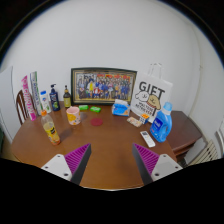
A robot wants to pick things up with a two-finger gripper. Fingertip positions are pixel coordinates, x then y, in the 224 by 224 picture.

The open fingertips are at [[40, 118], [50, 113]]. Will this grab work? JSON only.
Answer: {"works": true}

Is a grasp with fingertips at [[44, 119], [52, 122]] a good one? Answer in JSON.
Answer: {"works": false, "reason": "finger_hits_object"}

